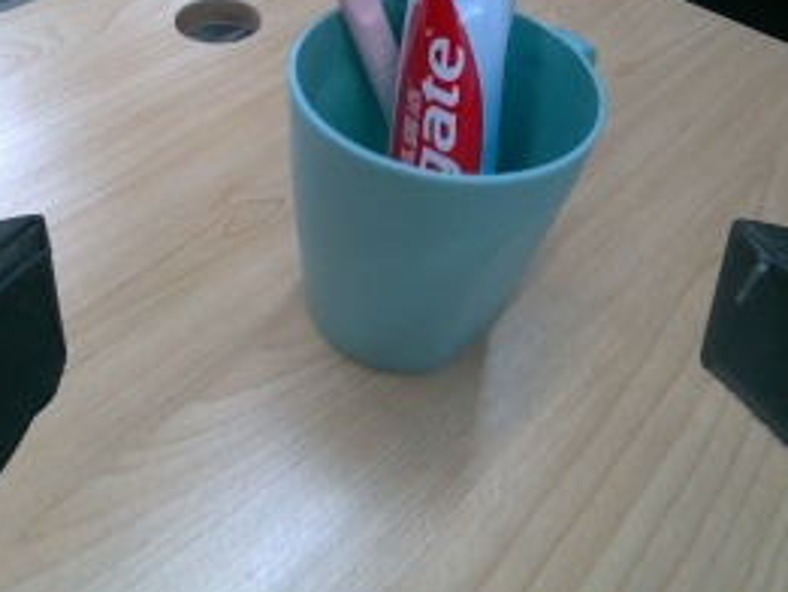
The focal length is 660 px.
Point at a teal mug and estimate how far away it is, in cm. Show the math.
Position in the image: (418, 240)
Edge pixels: (294, 191), (569, 191)
Span in pixels = 569 − 294 = 275 px
Physical span ≈ 7.5 cm
Distance from the camera = focal length × physical span ÷ span in pixels = 660 × 7.5 ÷ 275 = 18.0 cm
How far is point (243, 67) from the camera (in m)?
0.347
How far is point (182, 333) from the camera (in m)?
0.237
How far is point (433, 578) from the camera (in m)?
0.188
